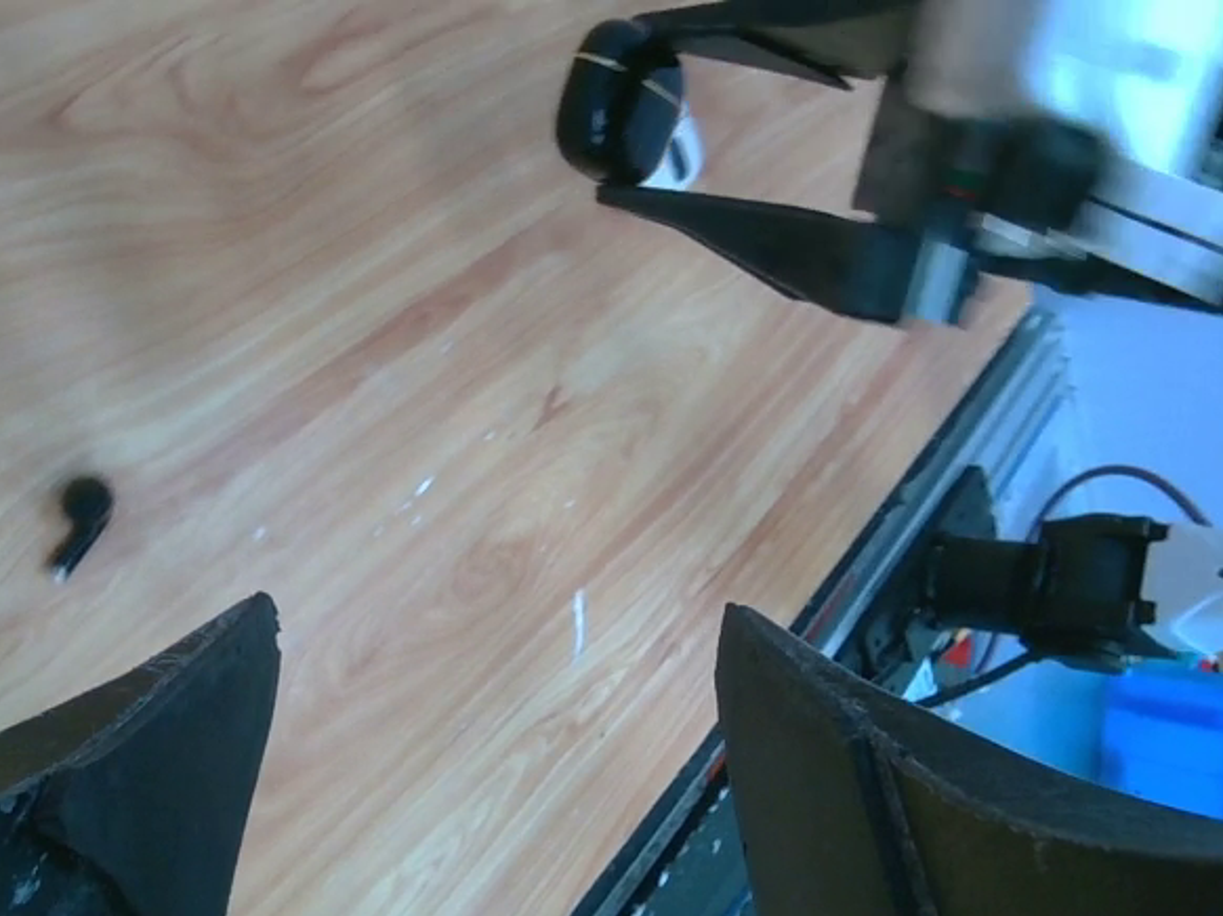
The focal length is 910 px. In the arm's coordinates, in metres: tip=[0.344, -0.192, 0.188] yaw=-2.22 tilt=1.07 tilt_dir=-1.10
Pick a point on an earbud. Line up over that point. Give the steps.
Earbud: pixel (80, 515)
Spot straight below the gripper: (146, 569)
Offset right in the picture ≈ -0.020 m
Offset up in the picture ≈ 0.017 m
Picture right, in the arm's axes = (cos(yaw), sin(yaw)) = (cos(-2.22), sin(-2.22)) = (-0.605, -0.797)
Picture up, in the arm's axes = (-sin(yaw), cos(yaw)) = (0.797, -0.605)
Move = offset right × picture right + offset up × picture up = -0.020 × (-0.605, -0.797) + 0.017 × (0.797, -0.605) = (0.026, 0.006) m
New position = tip + move = (0.344, -0.192) + (0.026, 0.006) = (0.370, -0.186) m
Distance to move = √(0.026² + 0.006²) = 0.027 m
Lined up already (within 0.02 m)? 0.027 ≥ 0.02, so no
